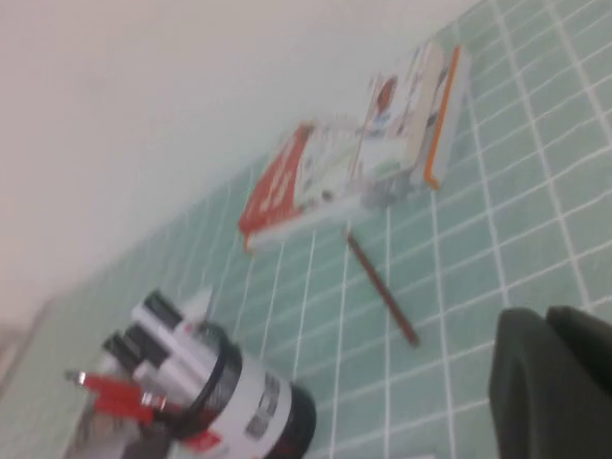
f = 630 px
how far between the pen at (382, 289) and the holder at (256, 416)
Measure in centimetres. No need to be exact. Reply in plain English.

Roughly 16 centimeters in a straight line.

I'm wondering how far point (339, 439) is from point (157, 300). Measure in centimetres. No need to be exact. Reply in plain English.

About 17 centimeters, straight-line.

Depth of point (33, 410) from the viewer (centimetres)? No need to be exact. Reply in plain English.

The camera is 97 centimeters from point (33, 410).

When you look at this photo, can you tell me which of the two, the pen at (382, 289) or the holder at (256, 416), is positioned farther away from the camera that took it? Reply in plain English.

I'd go with the pen.

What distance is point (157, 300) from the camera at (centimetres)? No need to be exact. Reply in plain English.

I'd estimate 46 centimeters.

